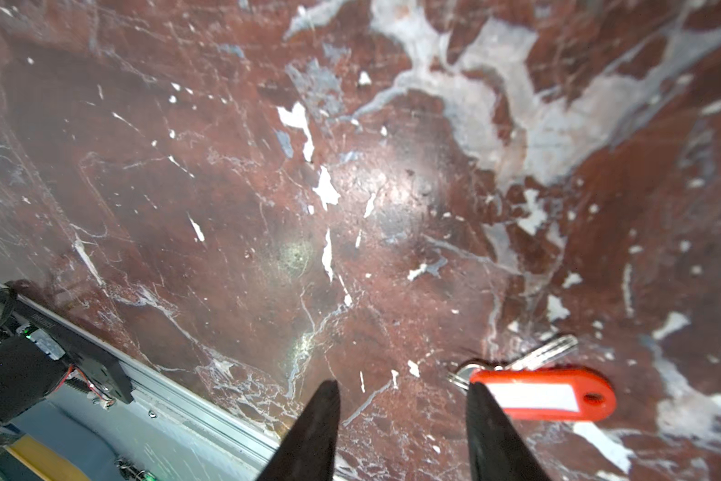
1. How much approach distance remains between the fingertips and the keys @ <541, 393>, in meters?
0.011
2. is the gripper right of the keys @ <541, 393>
no
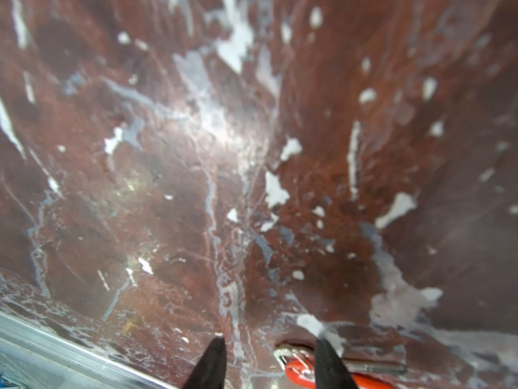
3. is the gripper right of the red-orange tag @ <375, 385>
no
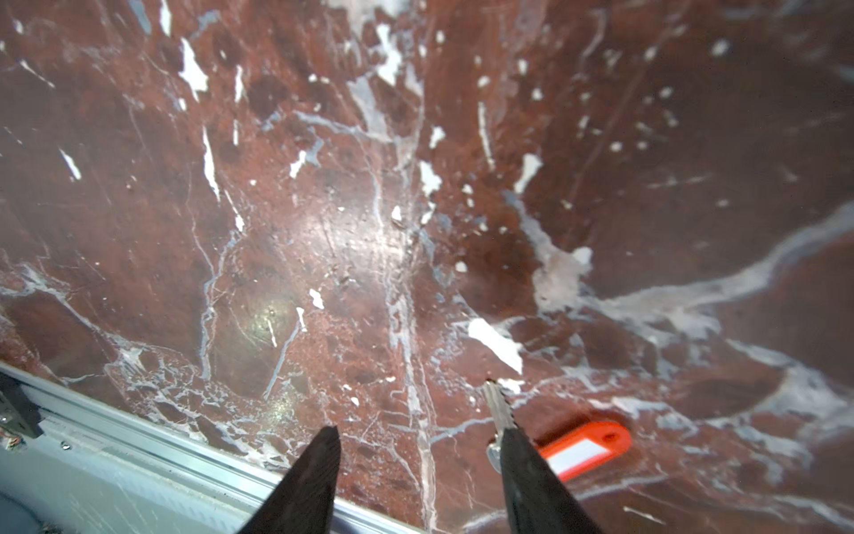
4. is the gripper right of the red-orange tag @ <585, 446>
no
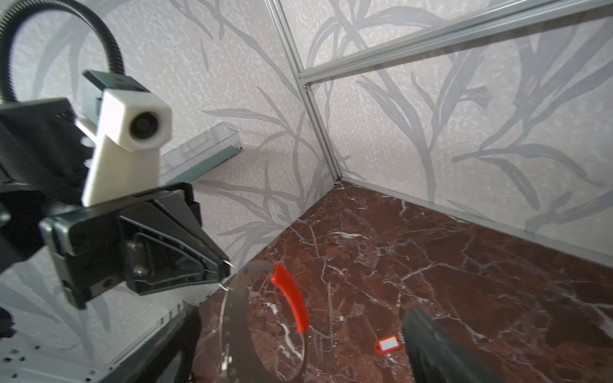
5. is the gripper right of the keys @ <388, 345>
no
